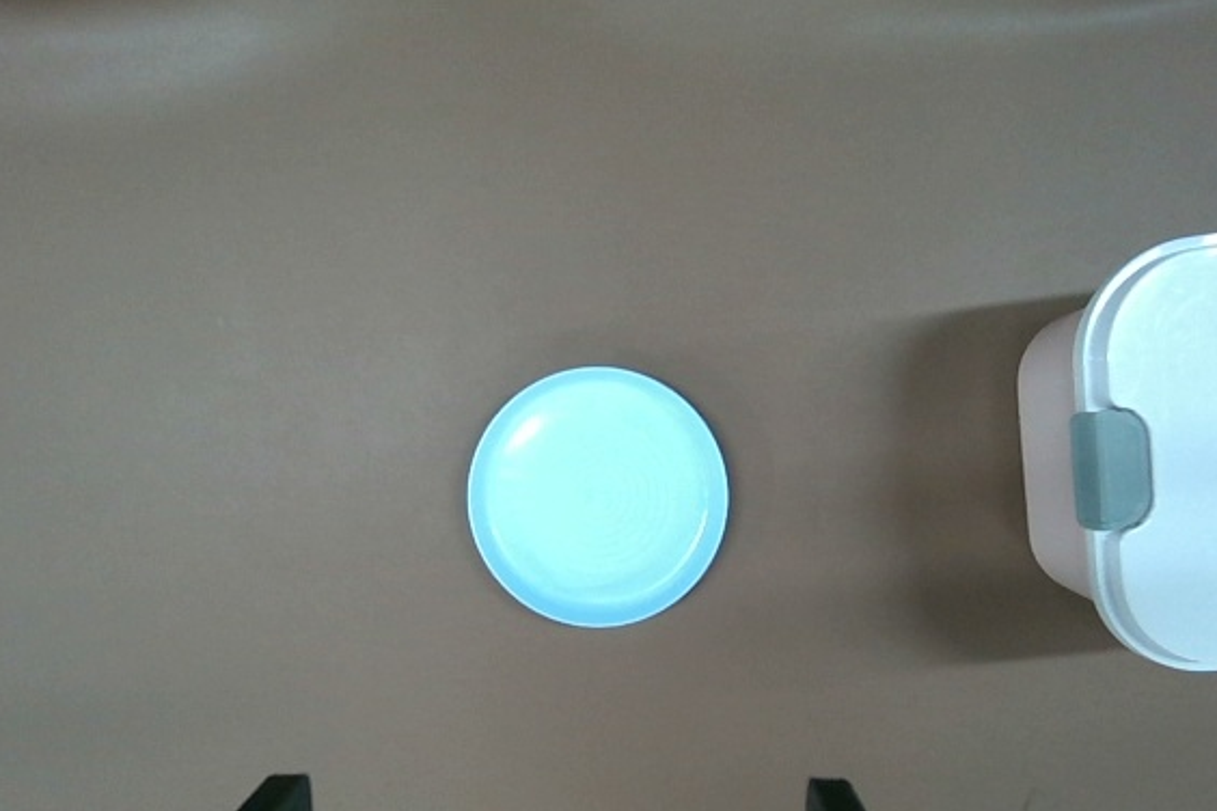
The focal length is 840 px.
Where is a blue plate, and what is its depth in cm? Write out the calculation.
Location: (596, 469)
Endpoints: (469, 497), (728, 497)
Apparent size = 728 - 469 = 259 px
True size: about 18.5 cm
Depth = focal length * true size / apparent size = 840 * 18.5 / 259 = 60.0 cm
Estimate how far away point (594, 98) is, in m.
0.588
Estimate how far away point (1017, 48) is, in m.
0.575
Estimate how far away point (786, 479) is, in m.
0.607
